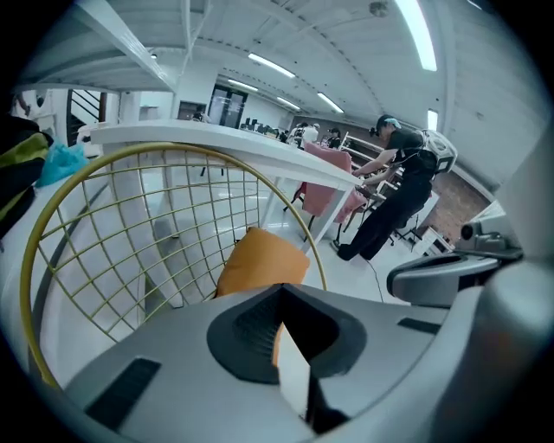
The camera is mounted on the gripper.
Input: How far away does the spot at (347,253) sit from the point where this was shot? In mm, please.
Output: Approx. 1277 mm.
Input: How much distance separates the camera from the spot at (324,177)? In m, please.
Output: Approx. 0.416 m.
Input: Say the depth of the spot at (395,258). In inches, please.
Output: Approx. 66.9 in.
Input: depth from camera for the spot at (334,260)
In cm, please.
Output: Approx. 124.4 cm.
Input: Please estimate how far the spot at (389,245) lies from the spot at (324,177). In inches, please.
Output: Approx. 104.2 in.
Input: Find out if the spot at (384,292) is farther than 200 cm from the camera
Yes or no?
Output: No.
